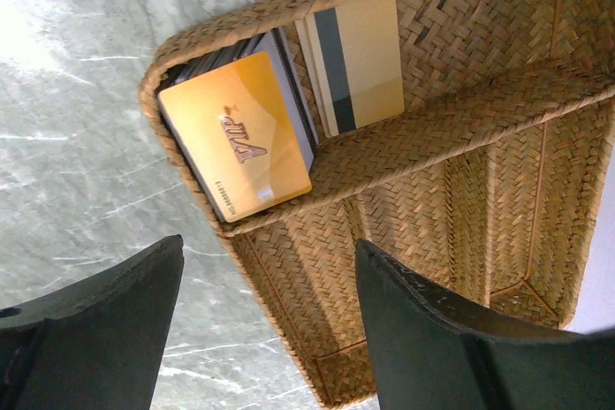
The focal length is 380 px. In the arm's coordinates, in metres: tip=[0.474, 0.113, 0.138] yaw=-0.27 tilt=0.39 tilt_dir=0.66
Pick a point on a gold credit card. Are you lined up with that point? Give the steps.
Gold credit card: pixel (225, 109)
Spot straight below the gripper: (241, 164)
Error right in the picture ~ -0.007 m
Error up in the picture ~ 0.031 m
Picture right, in the arm's axes = (cos(yaw), sin(yaw)) = (cos(-0.27), sin(-0.27)) = (0.964, -0.267)
Picture up, in the arm's axes = (-sin(yaw), cos(yaw)) = (0.267, 0.964)
Move = error right * picture right + error up * picture up = -0.007 * (0.964, -0.267) + 0.031 * (0.267, 0.964) = (0.002, 0.032) m
Target = tip + move = (0.474, 0.113) + (0.002, 0.032) = (0.476, 0.145) m
Length of the move = sqrt(0.002**2 + 0.032**2) = 0.032 m
Lined up (within 0.02 m)? 0.032 >= 0.02, so no
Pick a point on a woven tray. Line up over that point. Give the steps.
Woven tray: pixel (465, 182)
Spot straight below the gripper: (241, 164)
Error right in the picture ~ 0.162 m
Error up in the picture ~ -0.041 m
Picture right, in the arm's axes = (cos(yaw), sin(yaw)) = (cos(-0.27), sin(-0.27)) = (0.964, -0.267)
Picture up, in the arm's axes = (-sin(yaw), cos(yaw)) = (0.267, 0.964)
Move = error right * picture right + error up * picture up = 0.162 * (0.964, -0.267) + (-0.041) * (0.267, 0.964) = (0.145, -0.083) m
Target = tip + move = (0.474, 0.113) + (0.145, -0.083) = (0.619, 0.030) m
Length of the move = sqrt(0.145**2 + (-0.083)**2) = 0.167 m
Lined up to begin with (within 0.02 m)? 0.167 >= 0.02, so no
